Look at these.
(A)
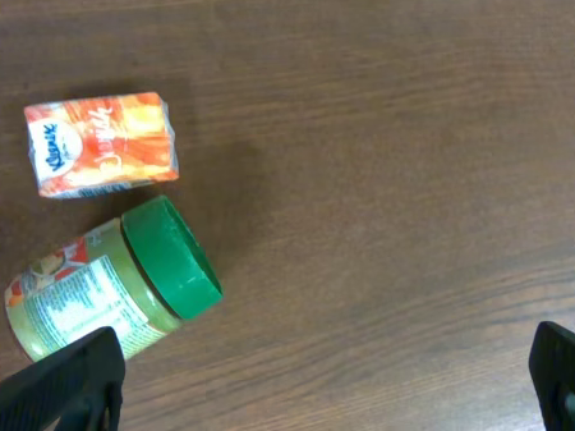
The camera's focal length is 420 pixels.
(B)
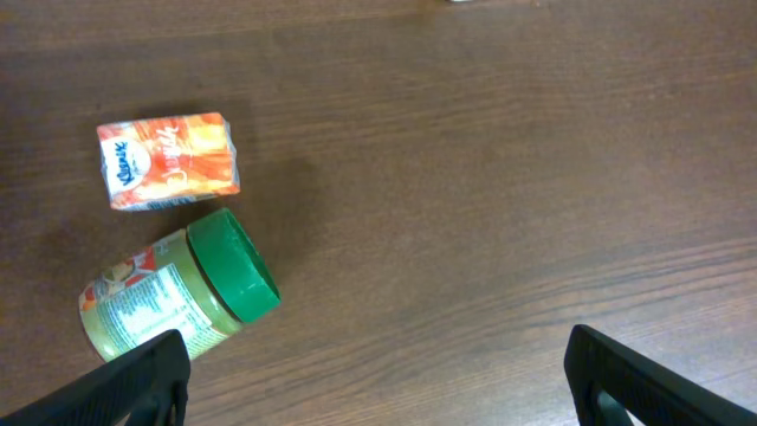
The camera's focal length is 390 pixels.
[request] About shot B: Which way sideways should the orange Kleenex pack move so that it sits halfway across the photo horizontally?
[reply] Right
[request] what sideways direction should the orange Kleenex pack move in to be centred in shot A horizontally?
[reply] Right
